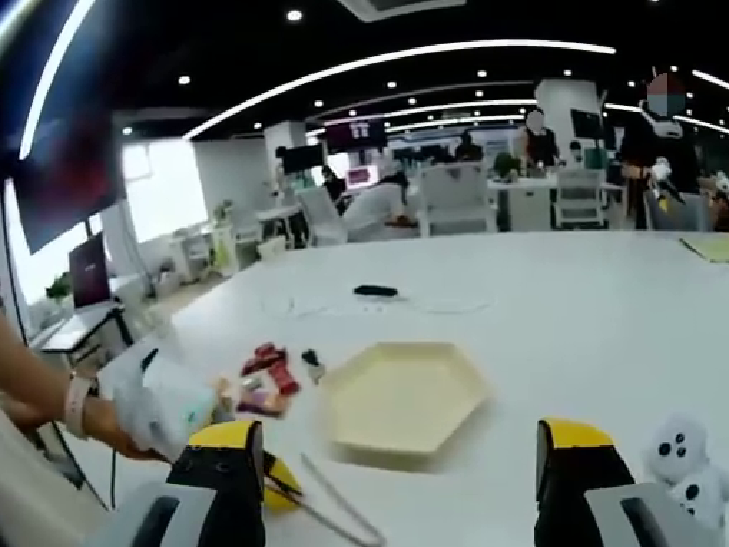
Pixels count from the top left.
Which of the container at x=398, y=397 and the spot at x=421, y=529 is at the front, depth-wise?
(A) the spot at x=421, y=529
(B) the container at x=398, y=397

(A)

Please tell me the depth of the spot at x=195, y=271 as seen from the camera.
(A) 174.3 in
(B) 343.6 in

(A)

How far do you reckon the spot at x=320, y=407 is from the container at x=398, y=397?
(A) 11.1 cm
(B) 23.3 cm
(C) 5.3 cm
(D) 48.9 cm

(A)

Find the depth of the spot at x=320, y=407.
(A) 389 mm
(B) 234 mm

(A)

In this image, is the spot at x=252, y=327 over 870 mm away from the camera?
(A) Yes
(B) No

(B)

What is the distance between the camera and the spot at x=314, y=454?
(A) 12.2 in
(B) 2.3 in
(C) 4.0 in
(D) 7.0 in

(A)

